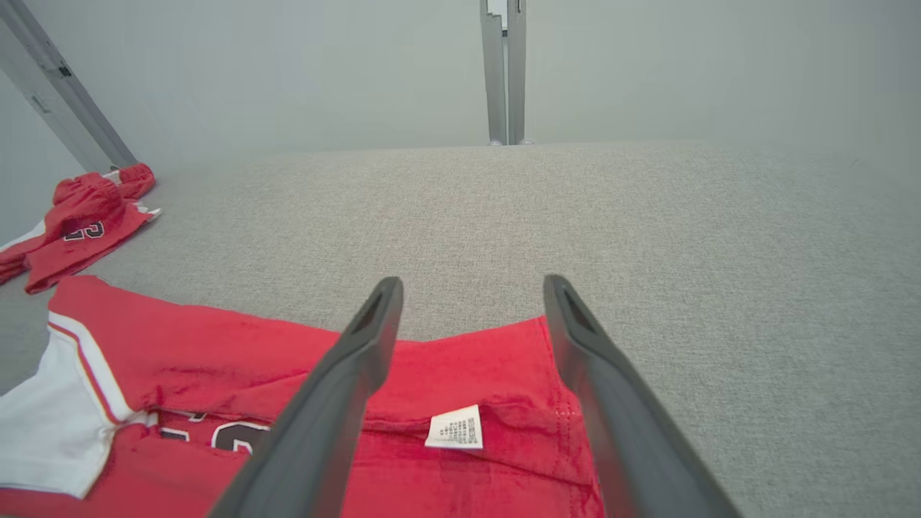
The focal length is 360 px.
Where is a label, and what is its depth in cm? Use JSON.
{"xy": [452, 427], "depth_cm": 17.4}
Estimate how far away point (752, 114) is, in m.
0.652
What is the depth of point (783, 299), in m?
0.239
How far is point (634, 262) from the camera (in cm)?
27.6
